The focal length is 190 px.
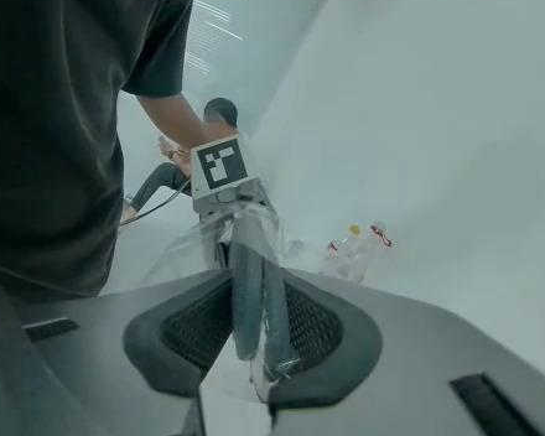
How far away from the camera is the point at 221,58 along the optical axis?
943 millimetres

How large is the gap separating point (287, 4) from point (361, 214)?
1443 mm

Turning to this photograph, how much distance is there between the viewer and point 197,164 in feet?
0.67

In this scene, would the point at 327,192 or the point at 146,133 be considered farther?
the point at 146,133

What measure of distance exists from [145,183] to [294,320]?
108.2 centimetres

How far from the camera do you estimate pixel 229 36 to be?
2.826 feet

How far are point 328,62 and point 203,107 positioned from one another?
910 millimetres

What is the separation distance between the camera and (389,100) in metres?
0.50

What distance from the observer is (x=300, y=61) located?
994 millimetres

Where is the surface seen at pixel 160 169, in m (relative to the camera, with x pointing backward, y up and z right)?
(-0.899, 0.250, -0.619)

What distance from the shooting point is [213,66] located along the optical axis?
0.97 metres

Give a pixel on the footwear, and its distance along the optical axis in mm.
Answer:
[250, 284], 100 mm

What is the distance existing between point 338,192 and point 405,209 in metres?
0.27

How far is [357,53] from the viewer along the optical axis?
2.175 ft

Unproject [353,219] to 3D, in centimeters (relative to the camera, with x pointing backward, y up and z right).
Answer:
(-56.7, -1.1, 25.1)

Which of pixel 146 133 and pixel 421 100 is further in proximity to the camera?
pixel 146 133

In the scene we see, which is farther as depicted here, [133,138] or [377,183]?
[133,138]

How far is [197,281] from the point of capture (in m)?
0.09
